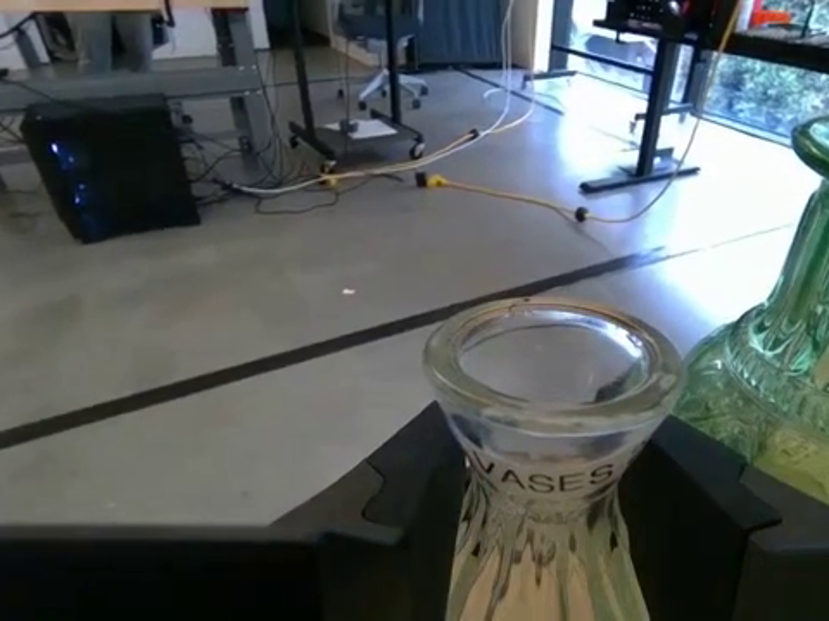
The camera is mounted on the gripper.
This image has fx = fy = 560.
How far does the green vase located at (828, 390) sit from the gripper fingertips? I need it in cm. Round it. That's about 6 centimetres.
